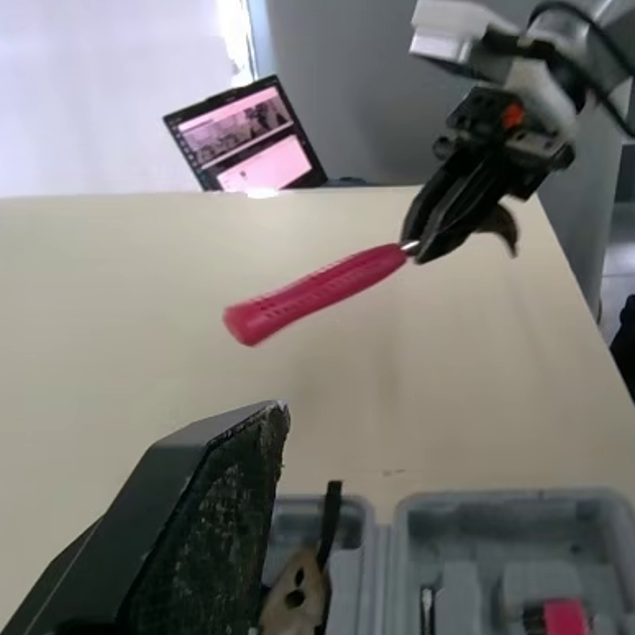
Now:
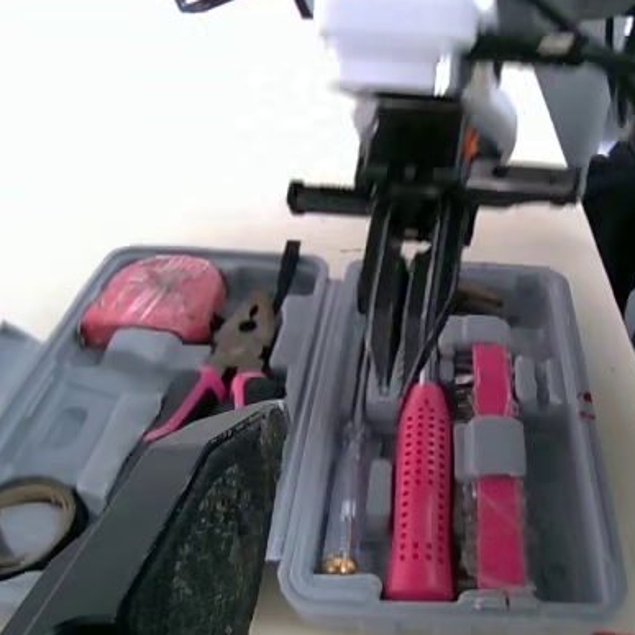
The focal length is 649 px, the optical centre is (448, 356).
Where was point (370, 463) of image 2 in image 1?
out of view
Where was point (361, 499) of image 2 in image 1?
out of view
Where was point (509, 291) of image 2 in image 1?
[569, 519]
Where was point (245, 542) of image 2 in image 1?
on the gripper
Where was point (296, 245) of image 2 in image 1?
[337, 486]
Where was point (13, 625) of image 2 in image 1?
on the gripper
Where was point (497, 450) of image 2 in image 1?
out of view
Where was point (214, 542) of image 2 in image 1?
on the gripper
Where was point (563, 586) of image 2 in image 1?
out of view
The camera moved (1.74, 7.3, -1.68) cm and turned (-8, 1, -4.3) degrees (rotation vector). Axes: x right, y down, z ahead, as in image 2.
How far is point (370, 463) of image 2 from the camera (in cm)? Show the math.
Match in image 1: out of view, so can't triangulate
Estimated depth ≈ 25.5 cm
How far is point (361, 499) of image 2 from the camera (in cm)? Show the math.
Match in image 1: out of view, so can't triangulate
Estimated depth ≈ 24.3 cm
